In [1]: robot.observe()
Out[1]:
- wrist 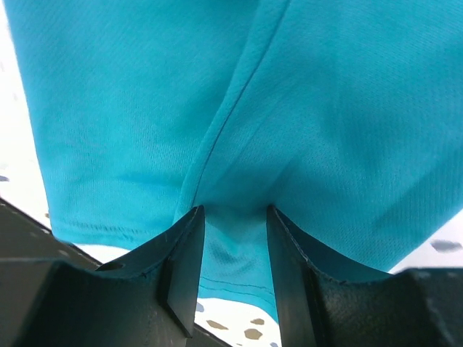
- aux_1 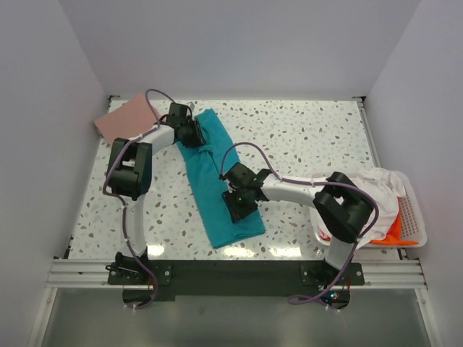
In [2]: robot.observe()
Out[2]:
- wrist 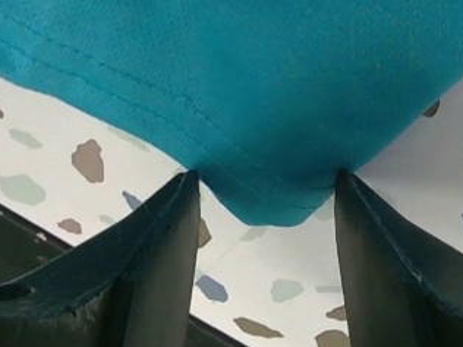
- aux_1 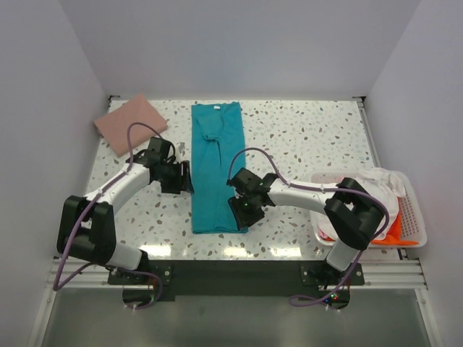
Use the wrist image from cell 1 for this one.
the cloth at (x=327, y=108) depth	11 centimetres
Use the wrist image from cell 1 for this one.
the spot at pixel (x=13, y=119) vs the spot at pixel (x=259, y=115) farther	The spot at pixel (x=13, y=119)
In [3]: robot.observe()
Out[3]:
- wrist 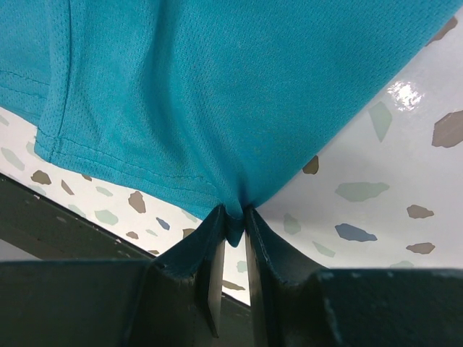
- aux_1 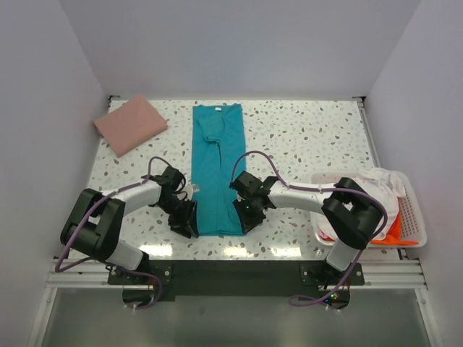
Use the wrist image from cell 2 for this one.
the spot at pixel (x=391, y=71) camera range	12 centimetres
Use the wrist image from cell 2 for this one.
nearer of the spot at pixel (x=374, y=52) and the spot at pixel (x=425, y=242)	The spot at pixel (x=425, y=242)
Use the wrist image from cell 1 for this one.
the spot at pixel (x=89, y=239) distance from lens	19 centimetres
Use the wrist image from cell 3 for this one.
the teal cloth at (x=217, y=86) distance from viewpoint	10 centimetres
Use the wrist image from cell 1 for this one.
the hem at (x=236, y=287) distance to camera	18 centimetres
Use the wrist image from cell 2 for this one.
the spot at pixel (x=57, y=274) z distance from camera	9 centimetres
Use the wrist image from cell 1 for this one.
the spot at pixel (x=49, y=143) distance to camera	15 centimetres
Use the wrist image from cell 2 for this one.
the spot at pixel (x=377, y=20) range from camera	12 centimetres
